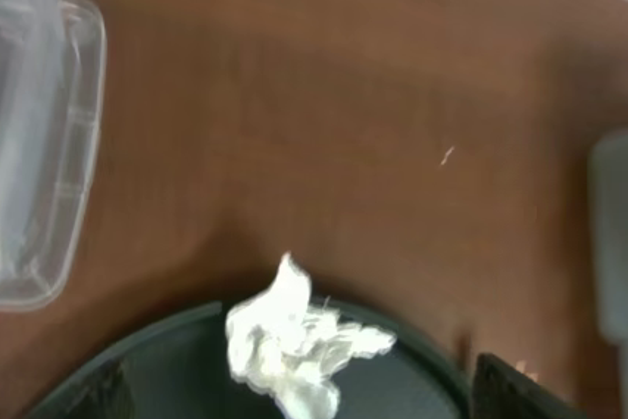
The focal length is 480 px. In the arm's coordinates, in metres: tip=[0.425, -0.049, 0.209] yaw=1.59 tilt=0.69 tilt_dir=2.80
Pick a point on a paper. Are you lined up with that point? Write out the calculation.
Paper: at (293, 344)
Going straight down, the gripper lands at: (206, 325)
Offset right in the picture ≈ 0.052 m
Offset up in the picture ≈ -0.011 m
Picture right, in the arm's axes = (cos(yaw), sin(yaw)) = (cos(1.59), sin(1.59)) = (-0.019, 1.000)
Picture up, in the arm's axes = (-sin(yaw), cos(yaw)) = (-1.000, -0.019)
Move = offset right × picture right + offset up × picture up = 0.052 × (-0.019, 1.000) + (-0.011) × (-1.000, -0.019) = (0.010, 0.052) m
Goal = tip + move = (0.425, -0.049) + (0.010, 0.052) = (0.435, 0.003) m
Distance to move = √(0.010² + 0.052²) = 0.053 m
Lined up (within 0.02 m)? 0.053 ≥ 0.02, so no
